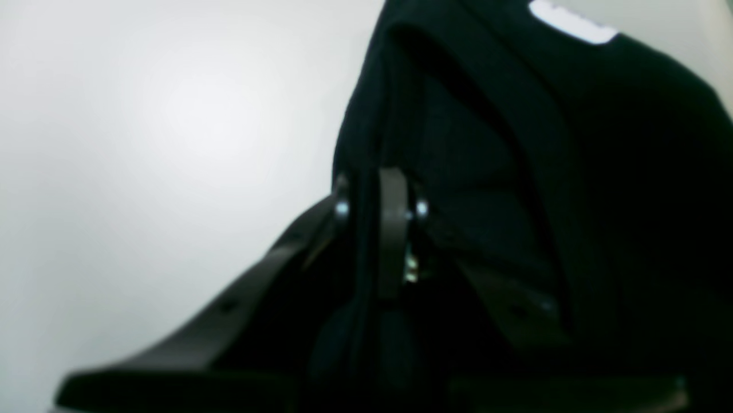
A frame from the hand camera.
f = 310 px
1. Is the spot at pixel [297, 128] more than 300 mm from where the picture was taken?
No.
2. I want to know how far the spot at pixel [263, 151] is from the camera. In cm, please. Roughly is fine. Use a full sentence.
The spot at pixel [263, 151] lies at roughly 11 cm from the camera.
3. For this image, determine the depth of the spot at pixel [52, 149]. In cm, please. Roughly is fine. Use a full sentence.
The spot at pixel [52, 149] has a depth from the camera of 9 cm.
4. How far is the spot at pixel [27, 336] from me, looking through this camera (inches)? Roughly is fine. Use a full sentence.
Measured from the camera, the spot at pixel [27, 336] is 3 in away.
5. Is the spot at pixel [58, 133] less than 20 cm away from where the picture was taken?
Yes.
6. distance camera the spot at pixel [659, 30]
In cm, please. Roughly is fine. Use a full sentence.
Looking through the camera, the spot at pixel [659, 30] is about 21 cm away.
